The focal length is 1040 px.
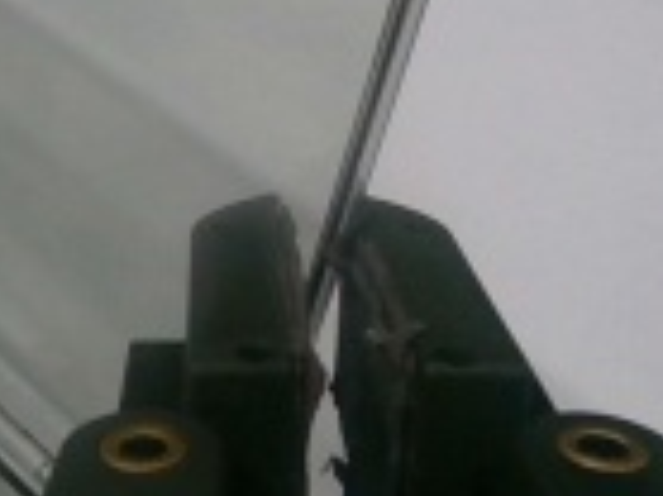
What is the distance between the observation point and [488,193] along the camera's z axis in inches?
10.37

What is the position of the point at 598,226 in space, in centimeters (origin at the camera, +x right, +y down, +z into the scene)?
(6.3, -0.5, 26.0)

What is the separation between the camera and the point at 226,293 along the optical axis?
8.7 centimetres

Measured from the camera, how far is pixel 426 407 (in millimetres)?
79

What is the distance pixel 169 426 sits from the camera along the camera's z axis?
0.243ft

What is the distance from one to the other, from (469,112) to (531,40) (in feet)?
0.13

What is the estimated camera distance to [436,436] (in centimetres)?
7.9

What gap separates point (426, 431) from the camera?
0.260 feet

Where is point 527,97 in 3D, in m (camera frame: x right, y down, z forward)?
(0.052, -0.041, 0.289)

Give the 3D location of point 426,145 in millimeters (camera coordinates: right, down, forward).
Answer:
(24, -26, 272)

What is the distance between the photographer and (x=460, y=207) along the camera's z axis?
259 millimetres

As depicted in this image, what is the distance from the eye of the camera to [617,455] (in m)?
0.08

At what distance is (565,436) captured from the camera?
7.7cm
